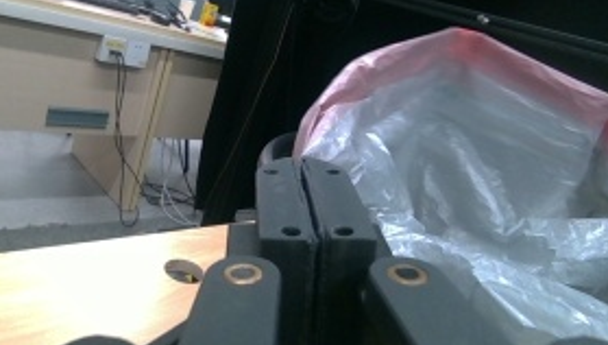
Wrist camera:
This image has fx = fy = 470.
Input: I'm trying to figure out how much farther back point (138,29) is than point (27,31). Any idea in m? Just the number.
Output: 0.23
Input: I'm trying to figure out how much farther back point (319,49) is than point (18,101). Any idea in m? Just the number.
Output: 0.25
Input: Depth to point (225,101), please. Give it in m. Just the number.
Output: 1.58
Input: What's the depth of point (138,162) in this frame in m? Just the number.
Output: 1.74
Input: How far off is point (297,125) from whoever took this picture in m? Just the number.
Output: 1.67
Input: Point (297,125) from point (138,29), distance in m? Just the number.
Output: 0.63
